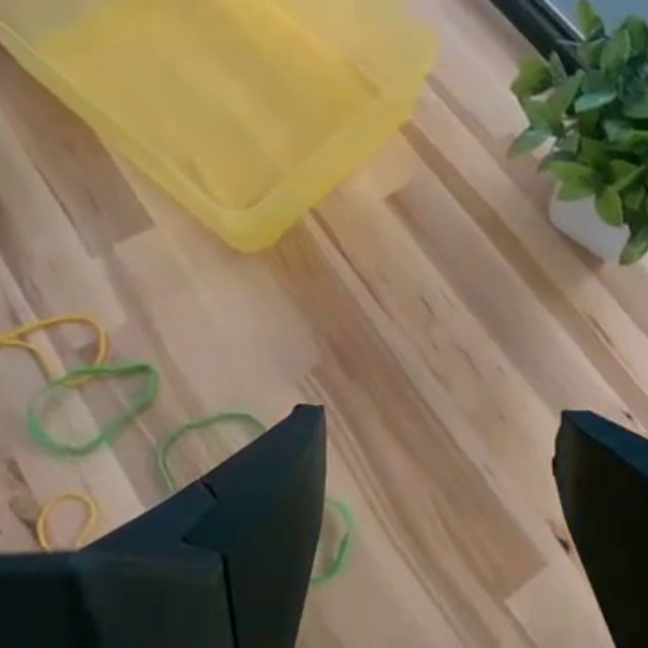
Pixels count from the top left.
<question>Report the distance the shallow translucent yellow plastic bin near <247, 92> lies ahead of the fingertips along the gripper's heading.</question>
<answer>34.8 centimeters</answer>
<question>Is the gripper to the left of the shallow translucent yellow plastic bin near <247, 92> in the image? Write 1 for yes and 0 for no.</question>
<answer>0</answer>
